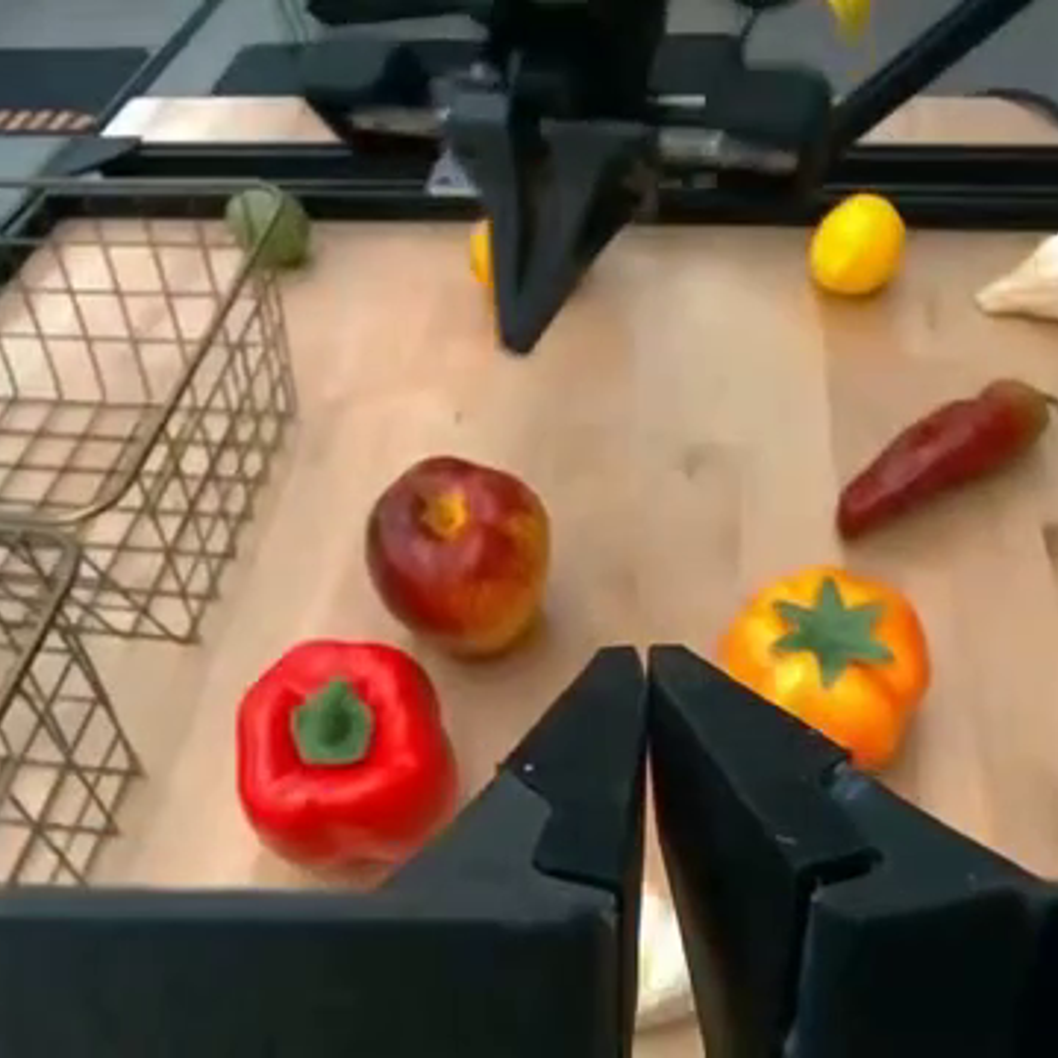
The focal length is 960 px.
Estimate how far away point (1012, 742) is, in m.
0.383
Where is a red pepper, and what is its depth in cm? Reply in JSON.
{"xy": [348, 762], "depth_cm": 31.9}
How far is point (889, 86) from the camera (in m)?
0.632
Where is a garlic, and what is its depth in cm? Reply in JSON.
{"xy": [1047, 289], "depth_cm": 55.8}
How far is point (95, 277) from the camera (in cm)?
63.6
